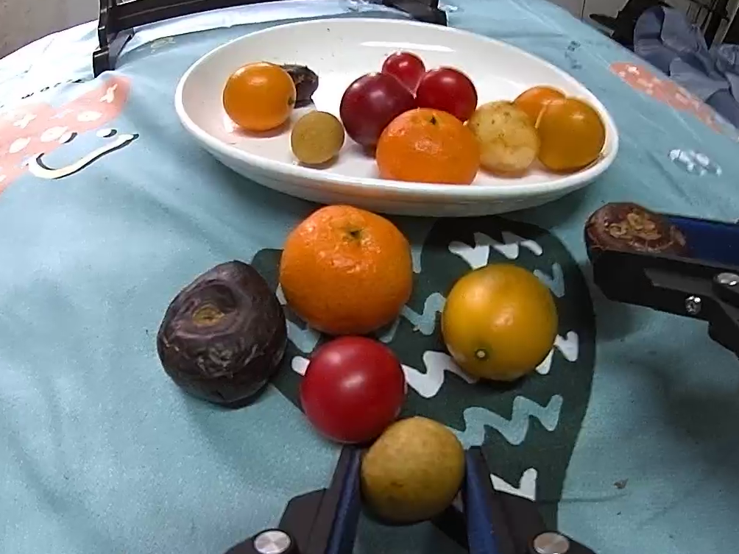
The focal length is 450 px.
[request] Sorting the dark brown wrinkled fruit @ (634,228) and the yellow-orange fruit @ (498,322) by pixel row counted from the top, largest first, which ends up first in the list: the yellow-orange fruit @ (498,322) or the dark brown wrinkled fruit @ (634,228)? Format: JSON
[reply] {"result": "the yellow-orange fruit"}
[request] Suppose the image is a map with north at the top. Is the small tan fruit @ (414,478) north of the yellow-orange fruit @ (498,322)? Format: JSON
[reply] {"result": "no"}
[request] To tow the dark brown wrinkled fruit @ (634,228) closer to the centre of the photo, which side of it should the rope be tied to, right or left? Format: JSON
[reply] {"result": "left"}
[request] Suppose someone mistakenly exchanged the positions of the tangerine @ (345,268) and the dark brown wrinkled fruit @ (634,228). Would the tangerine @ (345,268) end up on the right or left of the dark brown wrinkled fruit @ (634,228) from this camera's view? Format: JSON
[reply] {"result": "right"}
